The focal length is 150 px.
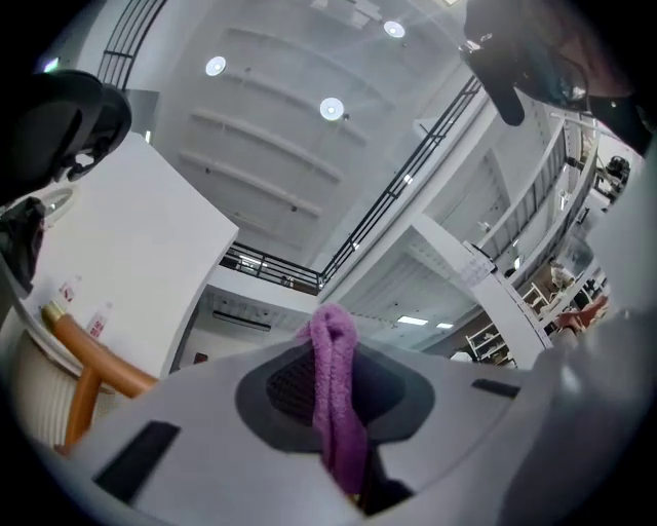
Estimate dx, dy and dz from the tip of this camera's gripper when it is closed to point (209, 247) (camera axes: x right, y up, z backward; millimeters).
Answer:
(-835, 172, -802)

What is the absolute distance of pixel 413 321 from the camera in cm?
327.2

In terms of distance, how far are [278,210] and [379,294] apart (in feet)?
13.501

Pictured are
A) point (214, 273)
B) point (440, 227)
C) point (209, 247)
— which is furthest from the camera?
point (214, 273)

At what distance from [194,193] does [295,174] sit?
373.1 cm

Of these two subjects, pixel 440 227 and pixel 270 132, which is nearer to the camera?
pixel 440 227

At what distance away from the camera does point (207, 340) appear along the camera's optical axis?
2.447 m

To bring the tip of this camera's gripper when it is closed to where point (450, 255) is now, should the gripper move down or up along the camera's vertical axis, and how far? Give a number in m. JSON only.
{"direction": "up", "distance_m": 0.135}

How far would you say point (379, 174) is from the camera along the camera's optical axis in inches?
146.58

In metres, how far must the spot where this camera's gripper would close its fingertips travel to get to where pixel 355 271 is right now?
2.395

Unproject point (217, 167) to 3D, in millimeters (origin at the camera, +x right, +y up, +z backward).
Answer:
(-3427, 2935, -3652)

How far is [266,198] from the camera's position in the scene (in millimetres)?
4628

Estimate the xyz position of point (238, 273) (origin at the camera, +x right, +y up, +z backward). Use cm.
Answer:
(-161.2, -17.0, -251.1)

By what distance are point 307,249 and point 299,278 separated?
2438mm

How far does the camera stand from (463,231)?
2.141 metres

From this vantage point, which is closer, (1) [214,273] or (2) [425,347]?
(1) [214,273]

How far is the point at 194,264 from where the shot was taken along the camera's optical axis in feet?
2.510

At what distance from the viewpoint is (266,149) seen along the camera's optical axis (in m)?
3.679

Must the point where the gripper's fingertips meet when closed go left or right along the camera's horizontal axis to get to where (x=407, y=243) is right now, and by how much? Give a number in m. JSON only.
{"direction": "right", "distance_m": 1.048}

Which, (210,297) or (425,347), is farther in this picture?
(425,347)

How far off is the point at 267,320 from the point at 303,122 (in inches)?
203.52

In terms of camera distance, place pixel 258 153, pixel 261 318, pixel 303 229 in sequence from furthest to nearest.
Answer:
pixel 303 229 → pixel 258 153 → pixel 261 318

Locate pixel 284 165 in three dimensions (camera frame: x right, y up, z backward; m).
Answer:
(-1.332, 2.925, -4.059)

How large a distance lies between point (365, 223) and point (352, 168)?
2.272 m

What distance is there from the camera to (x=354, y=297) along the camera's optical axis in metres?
2.919

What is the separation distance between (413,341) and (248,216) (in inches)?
319.49

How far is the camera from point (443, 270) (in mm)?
2537
